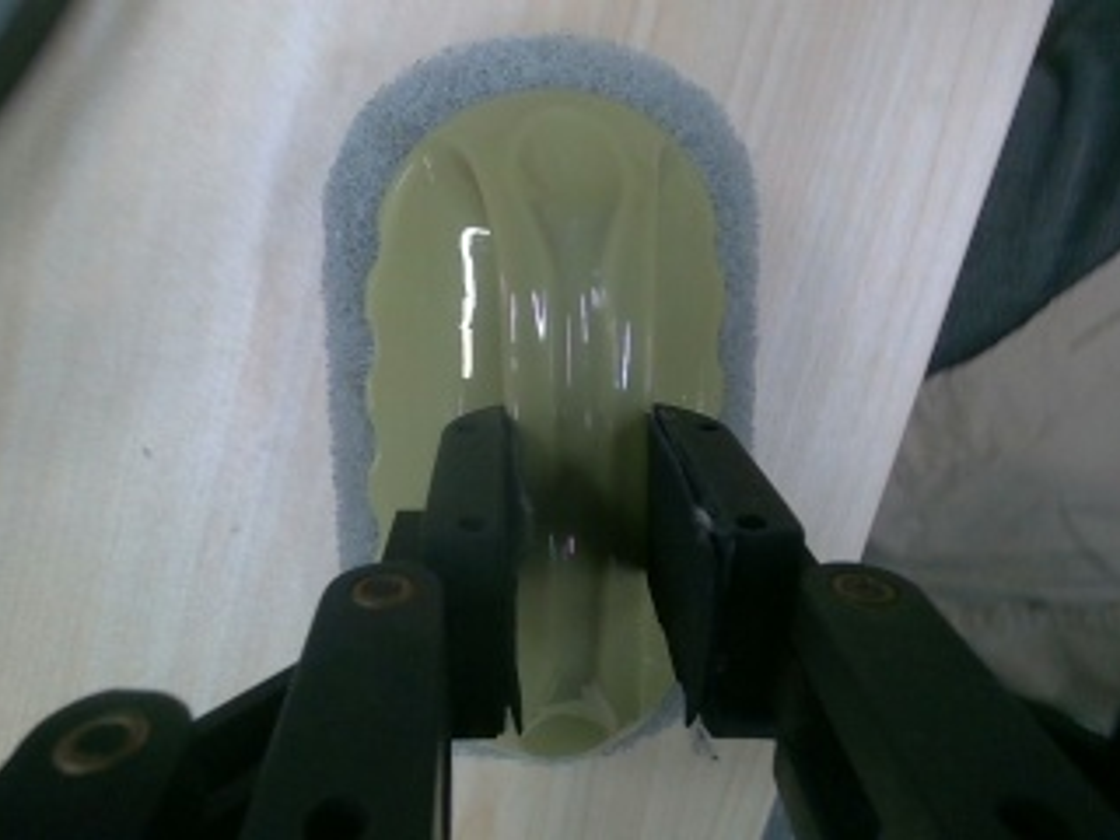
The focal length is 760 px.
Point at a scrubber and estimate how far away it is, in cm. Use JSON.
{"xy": [540, 267], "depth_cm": 9.9}
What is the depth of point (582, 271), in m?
0.101
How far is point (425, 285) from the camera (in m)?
0.109
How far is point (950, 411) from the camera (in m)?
0.249
